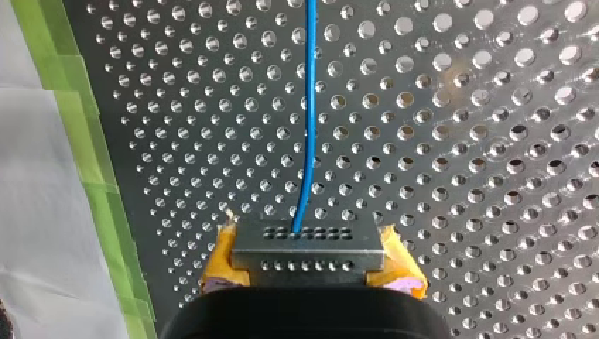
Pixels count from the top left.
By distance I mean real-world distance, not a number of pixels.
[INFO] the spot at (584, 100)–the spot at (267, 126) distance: 18.1 centimeters
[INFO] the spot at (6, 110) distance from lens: 37.5 centimeters
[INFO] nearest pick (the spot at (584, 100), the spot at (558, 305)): the spot at (584, 100)
